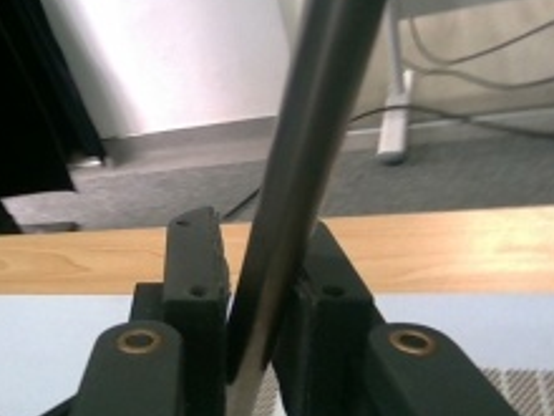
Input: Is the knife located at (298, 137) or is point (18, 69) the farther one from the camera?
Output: Point (18, 69) lies farther out.
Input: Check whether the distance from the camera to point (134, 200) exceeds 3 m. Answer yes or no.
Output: no
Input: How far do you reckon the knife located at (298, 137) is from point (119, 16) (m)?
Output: About 1.75 m, straight-line.
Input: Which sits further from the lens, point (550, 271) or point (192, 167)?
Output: It's point (192, 167).
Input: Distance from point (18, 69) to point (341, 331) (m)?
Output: I get 1.35 m.
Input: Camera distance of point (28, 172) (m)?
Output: About 1.41 m from the camera.
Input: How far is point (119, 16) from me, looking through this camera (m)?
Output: Approximately 1.65 m.
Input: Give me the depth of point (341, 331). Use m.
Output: 0.08 m or so.
